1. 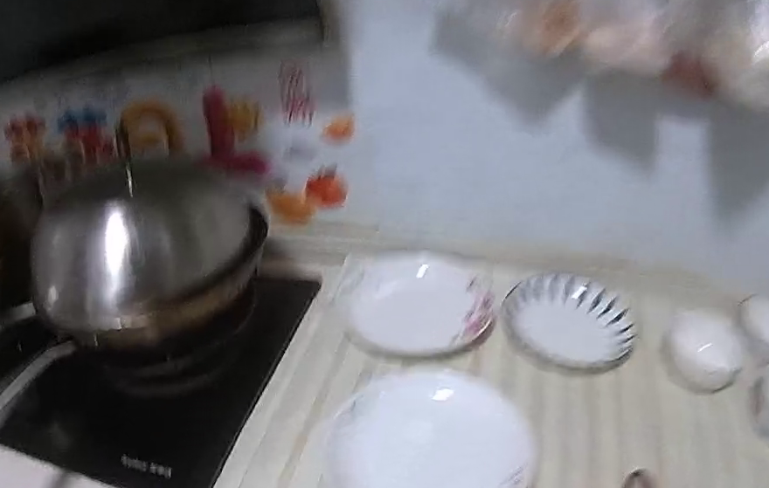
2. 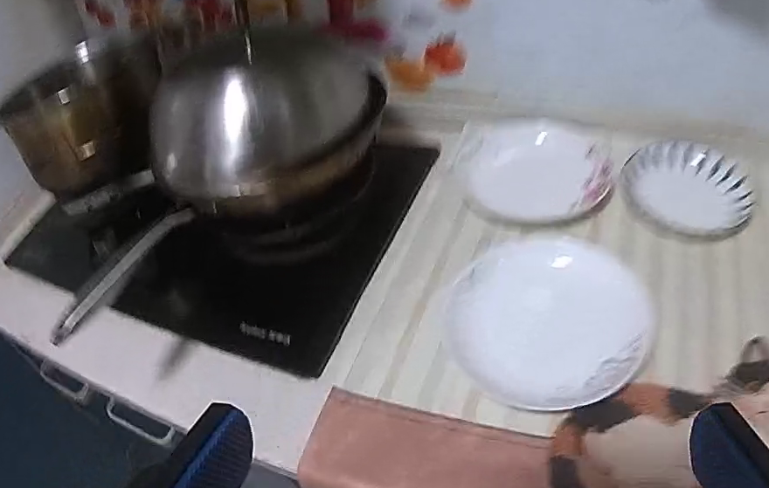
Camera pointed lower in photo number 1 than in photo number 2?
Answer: no
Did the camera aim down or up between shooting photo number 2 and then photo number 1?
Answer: up
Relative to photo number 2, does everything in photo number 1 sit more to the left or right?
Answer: left
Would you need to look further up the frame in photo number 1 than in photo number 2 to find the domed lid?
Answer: no
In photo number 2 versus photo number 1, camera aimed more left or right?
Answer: left
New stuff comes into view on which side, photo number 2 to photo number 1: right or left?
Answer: right
